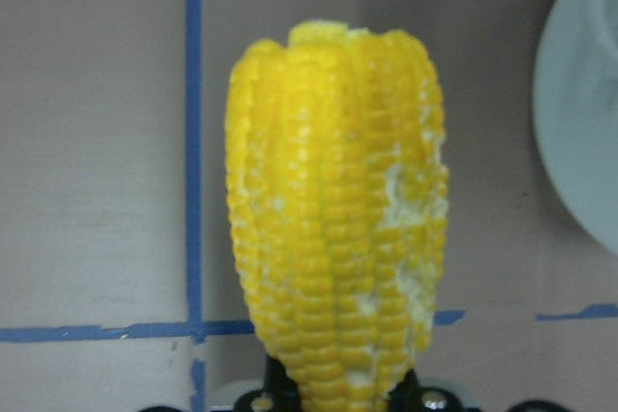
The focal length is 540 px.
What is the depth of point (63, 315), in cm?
36.1
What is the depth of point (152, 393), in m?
0.370
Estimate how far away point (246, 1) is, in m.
0.348
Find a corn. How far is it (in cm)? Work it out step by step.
Pixel: (338, 268)
Opposite edges: (231, 234), (445, 229)
Size in pixels = √((445 - 231)² + (234 - 229)²) = 214 px
True size ≈ 4.6 cm
Depth = focal length · true size / size in pixels = 540 · 4.6 / 214 = 11.6 cm
